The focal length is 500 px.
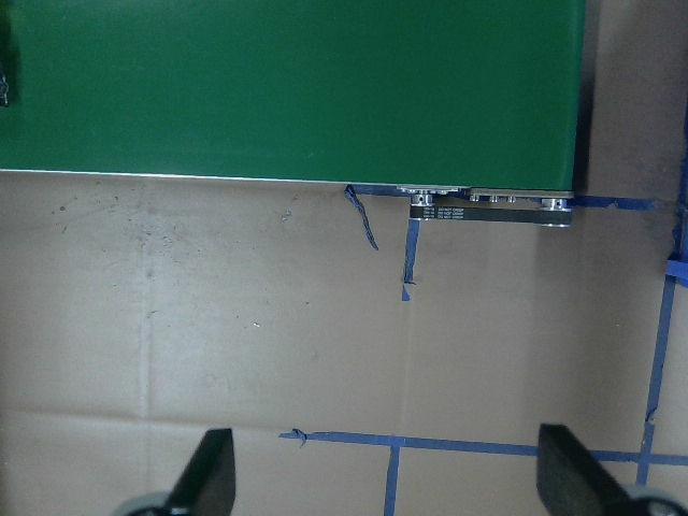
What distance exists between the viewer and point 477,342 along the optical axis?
0.467 meters

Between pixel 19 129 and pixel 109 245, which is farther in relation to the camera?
pixel 109 245

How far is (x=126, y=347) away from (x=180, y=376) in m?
0.059

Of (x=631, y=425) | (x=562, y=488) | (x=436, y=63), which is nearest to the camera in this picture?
(x=562, y=488)

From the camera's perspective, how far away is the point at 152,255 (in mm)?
470

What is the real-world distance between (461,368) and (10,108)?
1.451 ft

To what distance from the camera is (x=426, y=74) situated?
379mm

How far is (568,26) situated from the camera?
1.219 ft

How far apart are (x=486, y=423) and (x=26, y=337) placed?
1.477 ft

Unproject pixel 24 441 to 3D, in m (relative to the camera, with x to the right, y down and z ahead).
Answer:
(-0.320, 0.182, 0.494)

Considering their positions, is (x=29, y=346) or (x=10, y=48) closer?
(x=10, y=48)

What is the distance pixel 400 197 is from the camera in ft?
1.495

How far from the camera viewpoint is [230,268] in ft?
1.537

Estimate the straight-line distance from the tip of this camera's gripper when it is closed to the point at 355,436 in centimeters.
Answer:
34.1

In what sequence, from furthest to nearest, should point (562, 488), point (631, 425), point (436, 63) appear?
point (631, 425), point (436, 63), point (562, 488)

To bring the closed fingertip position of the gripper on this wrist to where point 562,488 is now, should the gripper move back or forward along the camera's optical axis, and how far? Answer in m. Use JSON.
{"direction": "back", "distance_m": 0.032}

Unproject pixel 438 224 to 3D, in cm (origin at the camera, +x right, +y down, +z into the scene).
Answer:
(8.4, -3.1, 45.7)

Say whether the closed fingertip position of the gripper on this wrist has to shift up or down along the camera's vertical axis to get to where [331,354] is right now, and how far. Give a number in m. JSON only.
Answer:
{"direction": "down", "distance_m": 0.033}

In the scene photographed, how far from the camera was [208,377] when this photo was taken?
0.480 meters

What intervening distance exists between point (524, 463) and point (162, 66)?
474 mm

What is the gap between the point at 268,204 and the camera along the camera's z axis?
46.1cm

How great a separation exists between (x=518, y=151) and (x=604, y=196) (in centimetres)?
12.4

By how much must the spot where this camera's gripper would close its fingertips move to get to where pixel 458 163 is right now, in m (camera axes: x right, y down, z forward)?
(0.074, -0.130, 0.224)

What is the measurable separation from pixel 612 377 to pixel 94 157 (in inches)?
19.35

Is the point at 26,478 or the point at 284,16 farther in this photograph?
the point at 26,478

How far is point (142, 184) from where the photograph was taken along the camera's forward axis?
0.463 metres

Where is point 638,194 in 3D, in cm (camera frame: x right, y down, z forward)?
(26.2, -5.7, 44.8)
